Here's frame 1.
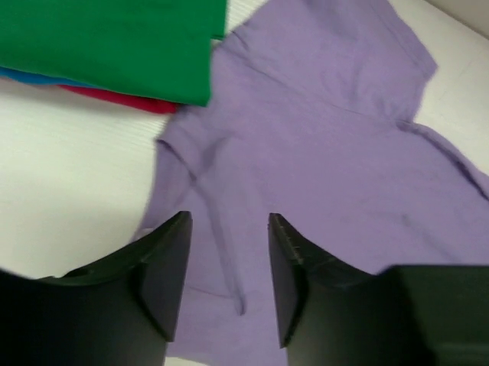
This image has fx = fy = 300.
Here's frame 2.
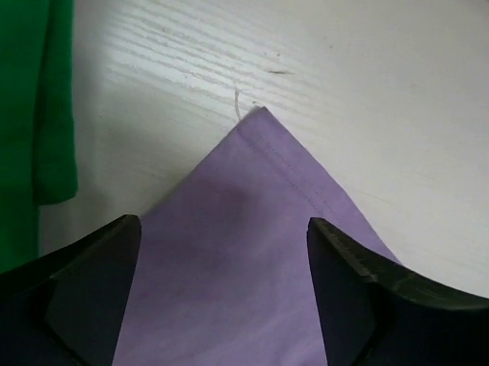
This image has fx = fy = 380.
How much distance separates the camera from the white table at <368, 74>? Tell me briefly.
20.4 cm.
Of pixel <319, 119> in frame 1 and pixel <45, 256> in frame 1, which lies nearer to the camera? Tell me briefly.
It looks like pixel <45, 256> in frame 1 is nearer.
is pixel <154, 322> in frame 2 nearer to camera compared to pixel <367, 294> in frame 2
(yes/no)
no
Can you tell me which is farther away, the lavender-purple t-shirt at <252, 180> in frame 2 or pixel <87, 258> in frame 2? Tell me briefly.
The lavender-purple t-shirt at <252, 180> in frame 2 is farther.
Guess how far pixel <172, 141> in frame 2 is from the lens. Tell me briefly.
18.9 cm from the camera.
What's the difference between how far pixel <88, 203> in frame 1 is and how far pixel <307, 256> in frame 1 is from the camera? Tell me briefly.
That's about 19.5 cm.
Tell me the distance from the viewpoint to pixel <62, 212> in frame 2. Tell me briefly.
Approximately 18.4 cm.
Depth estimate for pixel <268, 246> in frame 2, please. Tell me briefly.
The depth is 21.3 cm.
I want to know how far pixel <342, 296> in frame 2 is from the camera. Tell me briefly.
That's 10.1 cm.
